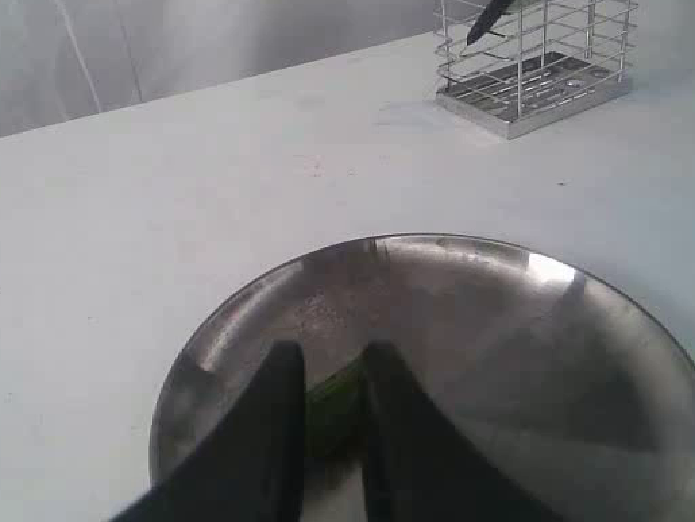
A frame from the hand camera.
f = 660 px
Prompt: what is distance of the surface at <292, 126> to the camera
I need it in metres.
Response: 0.62 metres.

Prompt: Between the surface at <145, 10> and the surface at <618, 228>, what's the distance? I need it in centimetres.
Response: 54 centimetres.

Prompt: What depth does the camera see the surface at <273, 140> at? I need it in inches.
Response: 23 inches.

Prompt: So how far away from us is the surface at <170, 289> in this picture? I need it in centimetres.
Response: 42 centimetres.

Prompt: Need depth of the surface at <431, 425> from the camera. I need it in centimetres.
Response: 9 centimetres.

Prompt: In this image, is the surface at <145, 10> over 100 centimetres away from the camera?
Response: No.

